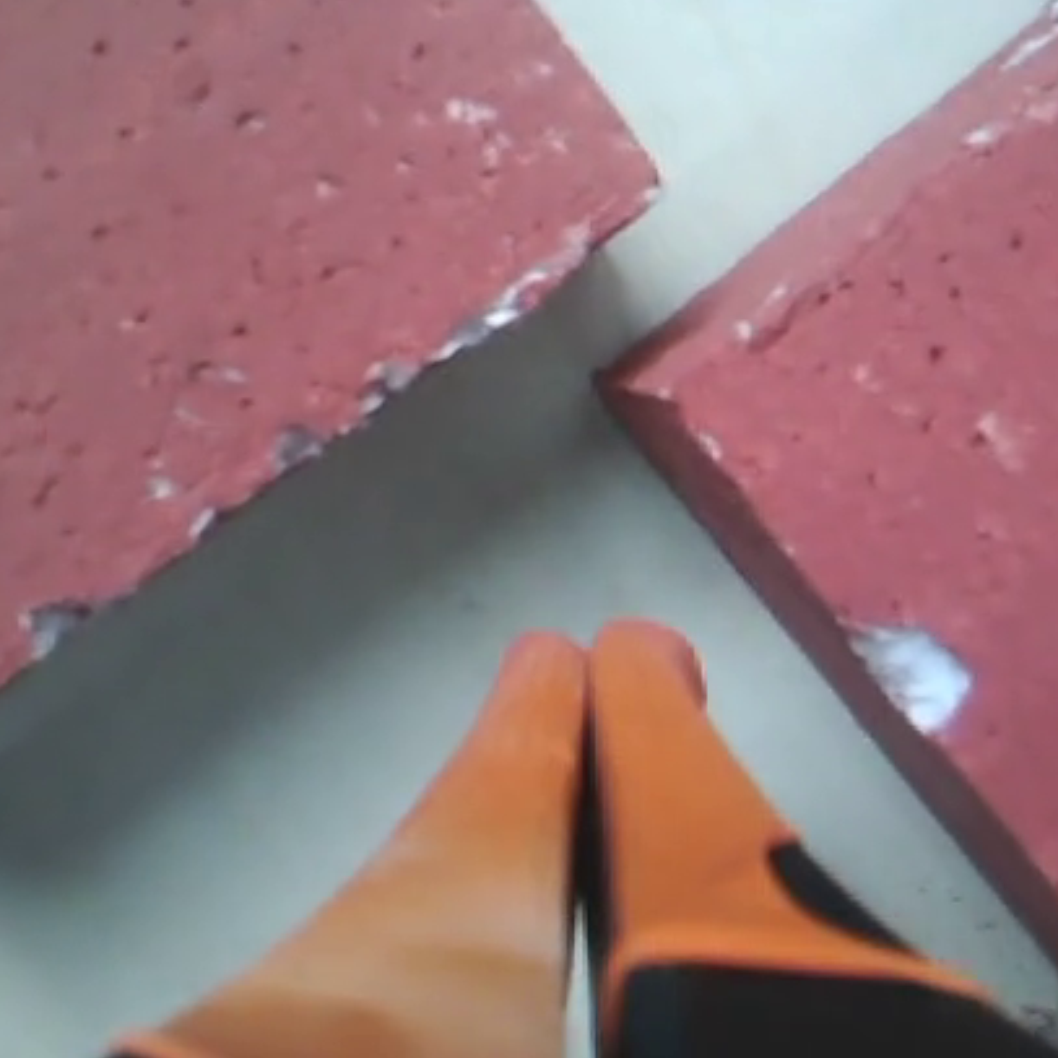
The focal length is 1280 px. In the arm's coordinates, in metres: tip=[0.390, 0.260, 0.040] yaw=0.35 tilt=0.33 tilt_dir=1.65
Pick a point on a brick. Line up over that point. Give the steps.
Brick: at (1056, 425)
Going straight down, the gripper lands at: (551, 604)
Offset right in the image ~ 0.049 m
Offset up in the image ~ 0.029 m
Image right, in the arm's axes = (cos(yaw), sin(yaw)) = (cos(0.35), sin(0.35)) = (0.939, 0.343)
Image up, in the arm's axes = (-sin(yaw), cos(yaw)) = (-0.343, 0.939)
Move = offset right * image right + offset up * image up = 0.049 * (0.939, 0.343) + 0.029 * (-0.343, 0.939) = (0.036, 0.044) m
Goal = tip + move = (0.390, 0.260) + (0.036, 0.044) = (0.426, 0.304) m
Distance to move = sqrt(0.036**2 + 0.044**2) = 0.057 m
Lined up before moving (within 0.02 m)? 0.057 >= 0.02, so no
